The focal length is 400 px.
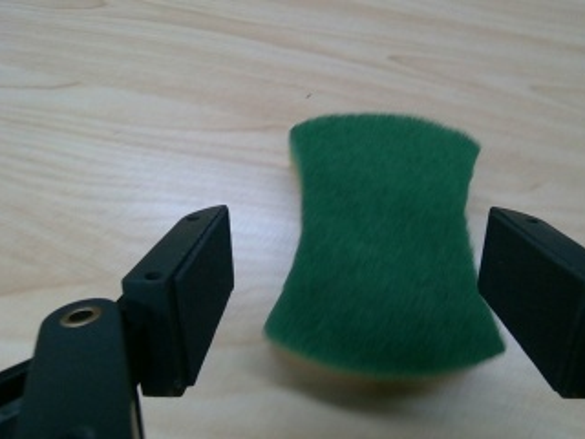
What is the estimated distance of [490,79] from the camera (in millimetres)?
205

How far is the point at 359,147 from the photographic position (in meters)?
0.165

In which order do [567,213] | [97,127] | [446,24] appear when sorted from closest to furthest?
[567,213]
[97,127]
[446,24]

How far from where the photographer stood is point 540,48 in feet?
0.703

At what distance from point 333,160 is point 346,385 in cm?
8.6

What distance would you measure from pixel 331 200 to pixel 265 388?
7.3 centimetres

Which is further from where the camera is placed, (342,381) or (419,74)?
(419,74)

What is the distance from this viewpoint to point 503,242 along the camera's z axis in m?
0.085

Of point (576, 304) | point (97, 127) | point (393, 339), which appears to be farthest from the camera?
point (97, 127)

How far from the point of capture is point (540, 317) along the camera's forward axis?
7.3 centimetres

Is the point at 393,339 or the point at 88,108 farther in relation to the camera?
the point at 88,108

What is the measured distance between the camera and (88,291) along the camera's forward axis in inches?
6.45

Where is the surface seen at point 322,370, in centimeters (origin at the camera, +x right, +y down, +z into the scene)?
(1.1, 5.5, 14.5)

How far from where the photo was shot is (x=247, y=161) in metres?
0.188

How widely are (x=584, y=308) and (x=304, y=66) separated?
18.6cm

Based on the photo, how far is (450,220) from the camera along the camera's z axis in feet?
0.484

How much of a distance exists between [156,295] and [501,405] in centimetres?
13.0

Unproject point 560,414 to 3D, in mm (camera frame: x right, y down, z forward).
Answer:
(95, 69, 133)

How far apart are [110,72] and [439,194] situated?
7.18 inches

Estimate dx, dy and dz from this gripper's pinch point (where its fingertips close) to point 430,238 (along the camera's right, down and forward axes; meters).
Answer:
(0.032, 0.001, 0.029)

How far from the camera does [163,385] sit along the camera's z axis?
0.236ft

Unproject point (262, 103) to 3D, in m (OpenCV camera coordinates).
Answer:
(-0.015, -0.059, 0.205)

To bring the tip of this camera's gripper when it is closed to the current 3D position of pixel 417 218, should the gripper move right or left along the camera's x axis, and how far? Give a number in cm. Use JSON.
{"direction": "right", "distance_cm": 2.9}

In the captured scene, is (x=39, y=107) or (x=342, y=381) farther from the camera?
(x=39, y=107)

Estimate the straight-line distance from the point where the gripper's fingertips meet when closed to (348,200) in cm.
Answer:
4.2

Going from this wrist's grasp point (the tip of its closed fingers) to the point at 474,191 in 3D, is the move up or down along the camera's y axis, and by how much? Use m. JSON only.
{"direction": "up", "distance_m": 0.019}

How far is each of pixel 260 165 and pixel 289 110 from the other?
0.117 ft
